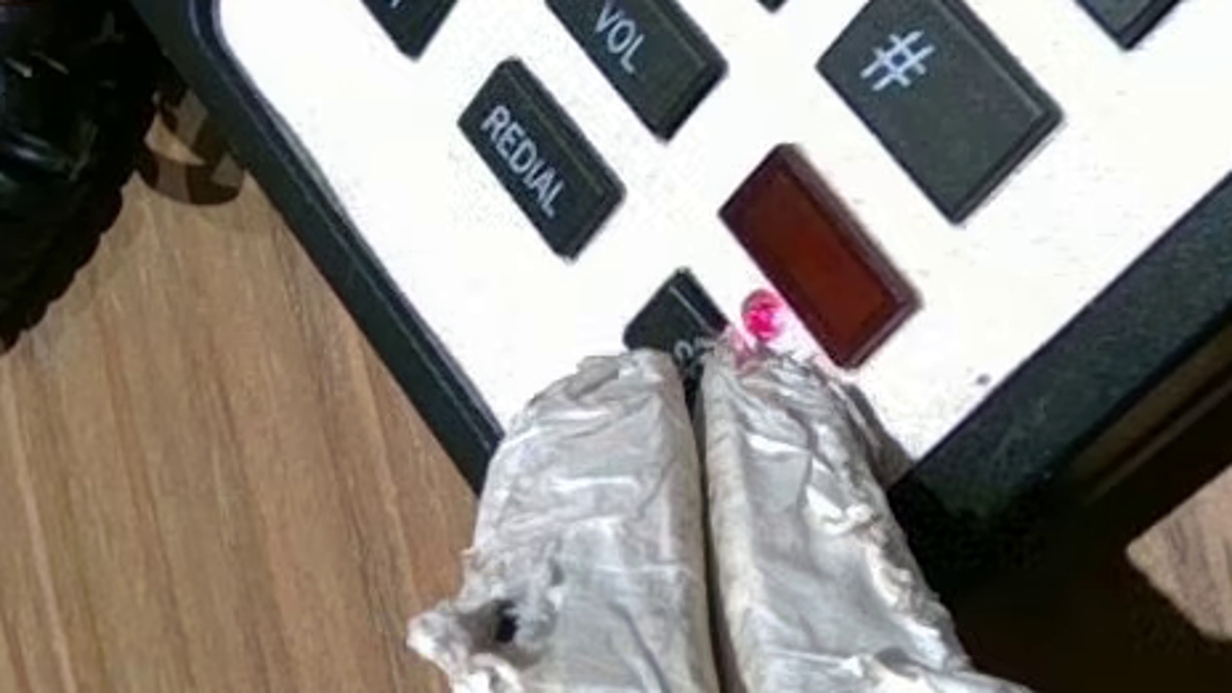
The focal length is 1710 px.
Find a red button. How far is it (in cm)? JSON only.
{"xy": [835, 282], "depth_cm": 11.8}
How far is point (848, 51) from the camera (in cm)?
11.4
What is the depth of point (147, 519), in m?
0.203
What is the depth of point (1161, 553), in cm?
14.2
